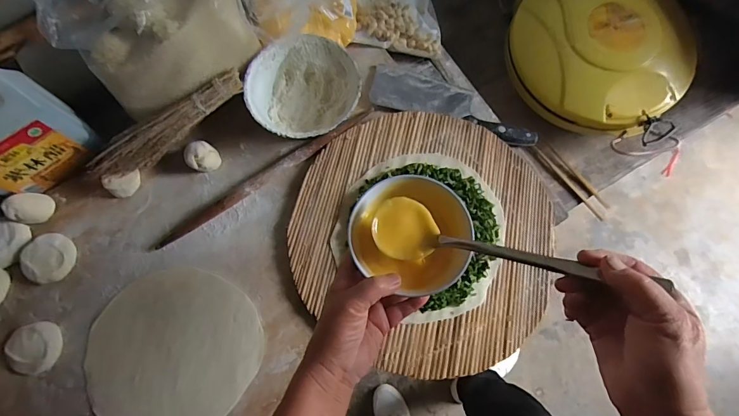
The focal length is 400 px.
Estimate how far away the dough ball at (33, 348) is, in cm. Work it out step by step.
Edges: (3, 348), (62, 348)
True span ≈ 8.3 cm
Span in pixels = 62 - 3 = 59 px
Distance from the camera = focal length * true span / span in pixels = 400 * 8.3 / 59 = 56.3 cm
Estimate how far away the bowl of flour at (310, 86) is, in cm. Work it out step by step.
Edges: (243, 86), (361, 86)
True span ≈ 18.9 cm
Span in pixels = 361 - 243 = 118 px
Distance from the camera = focal length * true span / span in pixels = 400 * 18.9 / 118 = 64.1 cm
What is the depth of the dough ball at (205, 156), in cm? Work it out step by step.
Edges: (183, 156), (220, 156)
True span ≈ 5.9 cm
Span in pixels = 220 - 183 = 37 px
Distance from the camera = focal length * true span / span in pixels = 400 * 5.9 / 37 = 63.8 cm
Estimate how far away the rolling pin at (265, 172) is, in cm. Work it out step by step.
Edges: (154, 247), (372, 108)
True span ≈ 40.4 cm
Span in pixels = sqrt((372 - 154)^2 + (247 - 108)^2) = 259 px
Distance from the camera = focal length * true span / span in pixels = 400 * 40.4 / 259 = 62.4 cm
